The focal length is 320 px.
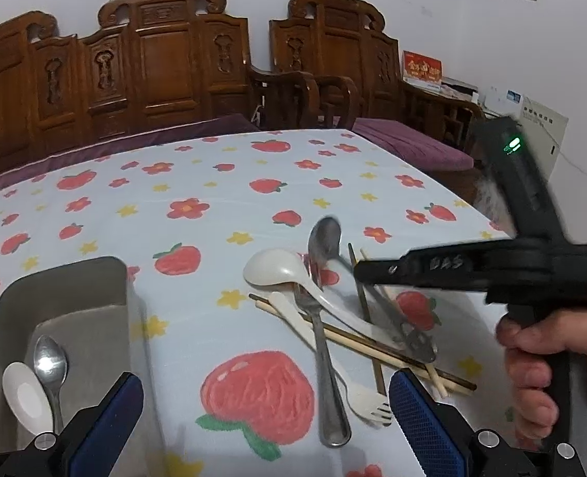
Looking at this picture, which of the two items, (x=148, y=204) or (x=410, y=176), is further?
(x=410, y=176)

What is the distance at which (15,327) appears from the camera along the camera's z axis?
0.181 meters

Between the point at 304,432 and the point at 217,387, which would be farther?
the point at 217,387

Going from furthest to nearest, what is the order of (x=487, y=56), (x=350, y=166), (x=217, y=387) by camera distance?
(x=487, y=56), (x=350, y=166), (x=217, y=387)

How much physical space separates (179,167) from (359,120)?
107.6 centimetres

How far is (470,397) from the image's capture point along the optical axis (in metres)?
0.203

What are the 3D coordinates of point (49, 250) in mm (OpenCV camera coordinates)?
(-299, 3, 307)

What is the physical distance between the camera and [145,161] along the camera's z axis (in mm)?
536

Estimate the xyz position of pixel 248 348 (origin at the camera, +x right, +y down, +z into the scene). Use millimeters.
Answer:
(-34, 84, 230)

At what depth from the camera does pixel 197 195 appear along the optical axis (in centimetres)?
42.7

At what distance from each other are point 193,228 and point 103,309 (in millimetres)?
149

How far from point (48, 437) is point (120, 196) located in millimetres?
431

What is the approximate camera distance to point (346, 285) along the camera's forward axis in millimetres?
299

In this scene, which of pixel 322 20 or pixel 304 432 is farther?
pixel 322 20

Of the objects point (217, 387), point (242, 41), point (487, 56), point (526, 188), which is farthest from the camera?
point (487, 56)

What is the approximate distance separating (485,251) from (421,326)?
15.3 centimetres

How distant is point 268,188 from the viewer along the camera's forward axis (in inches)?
17.94

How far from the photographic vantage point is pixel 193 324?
0.244 meters

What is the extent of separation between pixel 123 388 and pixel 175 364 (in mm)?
134

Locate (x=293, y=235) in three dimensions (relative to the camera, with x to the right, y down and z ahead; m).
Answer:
(0.000, -0.004, 0.362)

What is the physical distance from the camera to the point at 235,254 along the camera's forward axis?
0.325 metres

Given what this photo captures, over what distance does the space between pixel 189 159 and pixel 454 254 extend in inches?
19.77

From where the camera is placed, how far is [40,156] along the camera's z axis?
0.942 meters
